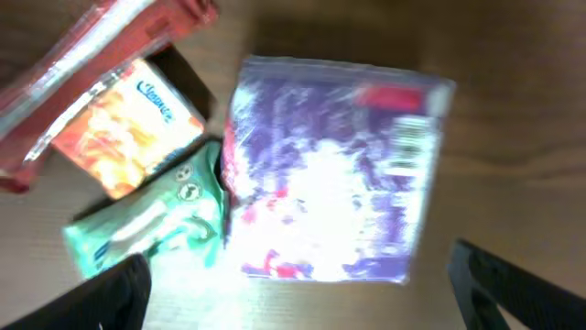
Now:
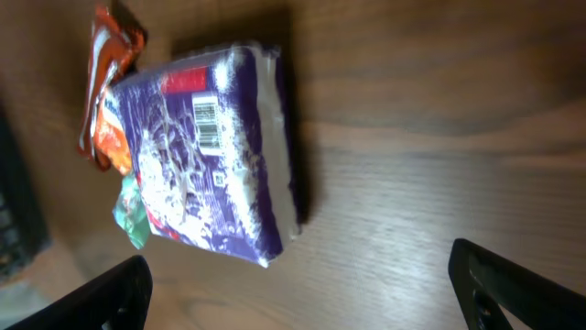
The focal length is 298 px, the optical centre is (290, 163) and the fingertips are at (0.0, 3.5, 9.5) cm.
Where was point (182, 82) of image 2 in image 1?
[389, 99]
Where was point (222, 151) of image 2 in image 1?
[415, 172]
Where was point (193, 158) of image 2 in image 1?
[378, 177]
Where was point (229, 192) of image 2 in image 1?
[406, 211]
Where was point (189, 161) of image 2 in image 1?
[376, 181]
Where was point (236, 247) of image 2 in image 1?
[382, 268]
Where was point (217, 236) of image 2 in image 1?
[364, 260]
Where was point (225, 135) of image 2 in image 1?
[423, 157]
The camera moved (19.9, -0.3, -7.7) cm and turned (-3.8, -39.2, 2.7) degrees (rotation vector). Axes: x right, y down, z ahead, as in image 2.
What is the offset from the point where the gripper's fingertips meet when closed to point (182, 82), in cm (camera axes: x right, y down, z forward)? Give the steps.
Match in image 1: (389, 99)
Lens distortion: small
Corrected for the turn = (389, 99) rotated by (3.8, 39.2, -2.7) degrees = (760, 2)
Parallax in x = 760 - 182 = 578 px
Pixels from centre = 760 - 290 = 470 px
Depth = (focal length × move right - pixels from centre × move ahead) / parallax = (298 × 19.9 - 470 × (-7.7)) / 578 = (5930.2 - (-3619)) / 578 = 9549.2 / 578 = 16.5 cm
Right of the camera = (x - centre x) × depth / focal length = (182 - 290) × 16.5 / 298 = -6.0 cm
Down from the camera = (y - centre y) × depth / focal length = (82 - 163) × 16.5 / 298 = -4.5 cm
From the fingertips = (right, down, depth) - fingertips = (-6.0, -4.5, 16.5) - (0.0, 3.5, 9.5) = (-6.0, -8.0, 7.0) cm
Between the fingers? no
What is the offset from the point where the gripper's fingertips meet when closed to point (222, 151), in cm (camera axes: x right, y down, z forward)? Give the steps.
Match in image 1: (415, 172)
Lens distortion: small
Corrected for the turn = (415, 172) rotated by (3.8, 39.2, -2.7) degrees = (850, 130)
Parallax in x = 850 - 222 = 628 px
Pixels from centre = 850 - 290 = 560 px
Depth = (focal length × move right - pixels from centre × move ahead) / parallax = (298 × 19.9 - 560 × (-7.7)) / 628 = (5930.2 - (-4312)) / 628 = 10242.2 / 628 = 16.3 cm
Right of the camera = (x - centre x) × depth / focal length = (222 - 290) × 16.3 / 298 = -3.7 cm
Down from the camera = (y - centre y) × depth / focal length = (151 - 163) × 16.3 / 298 = -0.7 cm
From the fingertips = (right, down, depth) - fingertips = (-3.7, -0.7, 16.3) - (0.0, 3.5, 9.5) = (-3.7, -4.2, 6.8) cm
Between the fingers? no
